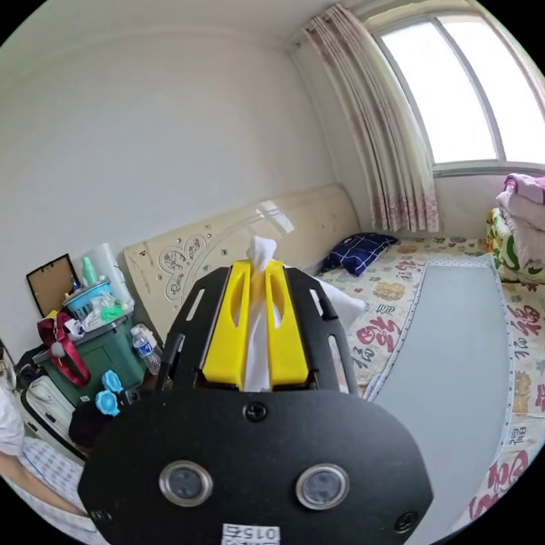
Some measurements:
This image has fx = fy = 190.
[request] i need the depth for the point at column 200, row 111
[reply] 43.2 inches
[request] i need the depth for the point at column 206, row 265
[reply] 46.5 inches
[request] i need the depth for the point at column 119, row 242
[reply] 37.4 inches
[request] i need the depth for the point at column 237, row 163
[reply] 52.8 inches
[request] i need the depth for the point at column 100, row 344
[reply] 24.1 inches
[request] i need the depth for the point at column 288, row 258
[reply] 60.1 inches
